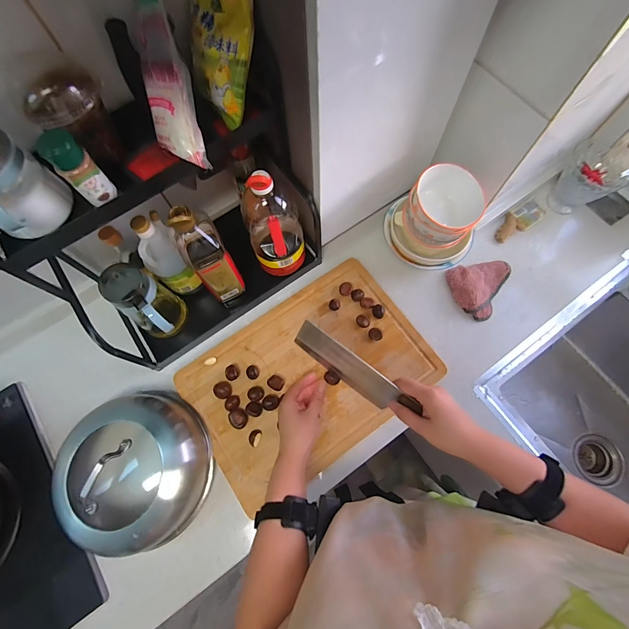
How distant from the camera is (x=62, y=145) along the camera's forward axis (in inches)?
13.55

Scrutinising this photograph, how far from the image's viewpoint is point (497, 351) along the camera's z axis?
653 millimetres

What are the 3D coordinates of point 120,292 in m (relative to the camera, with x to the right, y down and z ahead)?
(-0.322, -0.036, 0.555)

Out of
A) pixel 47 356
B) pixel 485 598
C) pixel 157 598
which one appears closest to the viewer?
pixel 485 598

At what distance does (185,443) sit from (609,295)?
2.855 feet

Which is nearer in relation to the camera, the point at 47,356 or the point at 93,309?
the point at 93,309

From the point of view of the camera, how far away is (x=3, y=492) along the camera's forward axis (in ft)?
1.837

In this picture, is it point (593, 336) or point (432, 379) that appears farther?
point (593, 336)

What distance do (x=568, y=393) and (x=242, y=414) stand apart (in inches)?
31.28

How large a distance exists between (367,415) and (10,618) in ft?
2.281

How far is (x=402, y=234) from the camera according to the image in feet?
2.204

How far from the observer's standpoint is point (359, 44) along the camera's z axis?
0.925 m

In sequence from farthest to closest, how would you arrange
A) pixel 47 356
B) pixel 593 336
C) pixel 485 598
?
pixel 593 336 → pixel 47 356 → pixel 485 598

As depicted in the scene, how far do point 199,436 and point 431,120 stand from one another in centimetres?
68.2

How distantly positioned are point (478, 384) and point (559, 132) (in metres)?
0.543

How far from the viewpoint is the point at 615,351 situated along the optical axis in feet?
2.543

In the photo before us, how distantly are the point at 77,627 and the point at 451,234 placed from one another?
0.885 meters

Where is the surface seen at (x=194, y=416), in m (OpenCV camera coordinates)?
(-0.222, 0.188, 0.618)

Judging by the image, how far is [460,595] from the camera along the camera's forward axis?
0.840 feet

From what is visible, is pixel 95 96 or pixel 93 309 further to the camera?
pixel 93 309

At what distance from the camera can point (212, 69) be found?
425 millimetres

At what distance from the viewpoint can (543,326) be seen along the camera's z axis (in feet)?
2.227

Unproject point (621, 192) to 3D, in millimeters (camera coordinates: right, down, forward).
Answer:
(649, -258, 709)
